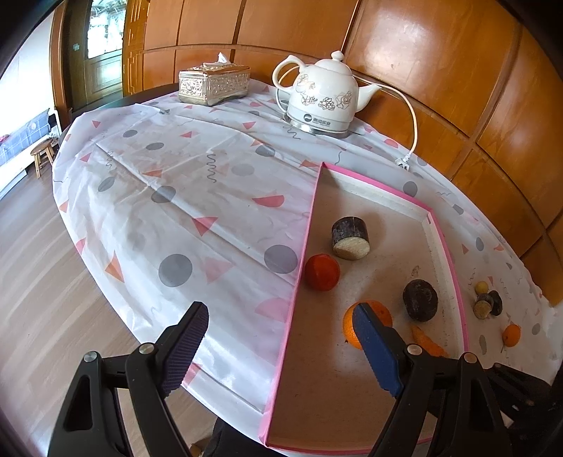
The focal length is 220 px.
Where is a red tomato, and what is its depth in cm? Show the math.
Pixel: (321, 271)
Edges: (319, 291), (325, 253)
Span in pixels = √((325 − 319)² + (291 − 253)²) = 38 px
Physical span ≈ 3.0 cm
Distance from the camera = focal length × physical span ÷ span in pixels = 220 × 3.0 ÷ 38 = 17.4 cm
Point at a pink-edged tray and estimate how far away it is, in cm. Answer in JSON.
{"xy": [375, 278], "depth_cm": 19.8}
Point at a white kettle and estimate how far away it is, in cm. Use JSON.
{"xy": [326, 95], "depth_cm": 33.6}
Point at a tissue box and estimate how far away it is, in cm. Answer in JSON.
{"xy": [214, 84], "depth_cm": 38.8}
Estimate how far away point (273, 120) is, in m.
0.408
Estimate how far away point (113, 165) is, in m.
0.230
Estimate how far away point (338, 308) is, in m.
0.170
